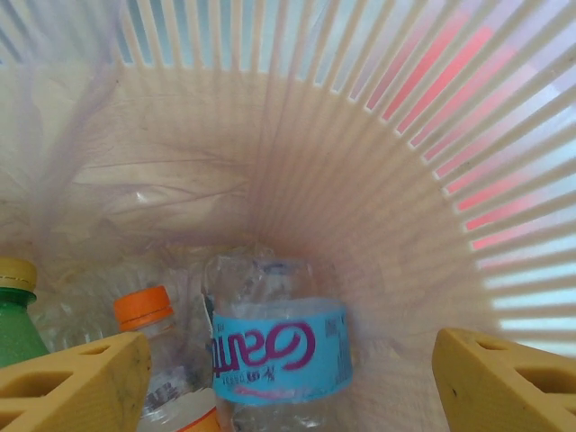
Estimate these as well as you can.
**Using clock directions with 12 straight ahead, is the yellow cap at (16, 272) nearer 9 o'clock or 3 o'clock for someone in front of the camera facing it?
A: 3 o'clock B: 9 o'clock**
A

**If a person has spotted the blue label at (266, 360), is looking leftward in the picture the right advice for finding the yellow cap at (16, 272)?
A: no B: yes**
B

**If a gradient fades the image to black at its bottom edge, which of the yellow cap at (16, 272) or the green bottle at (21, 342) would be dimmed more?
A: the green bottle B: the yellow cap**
A

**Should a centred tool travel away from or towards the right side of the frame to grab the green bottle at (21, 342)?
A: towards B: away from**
B

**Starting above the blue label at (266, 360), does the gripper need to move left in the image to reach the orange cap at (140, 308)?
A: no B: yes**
B

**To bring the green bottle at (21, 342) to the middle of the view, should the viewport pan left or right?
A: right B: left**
B

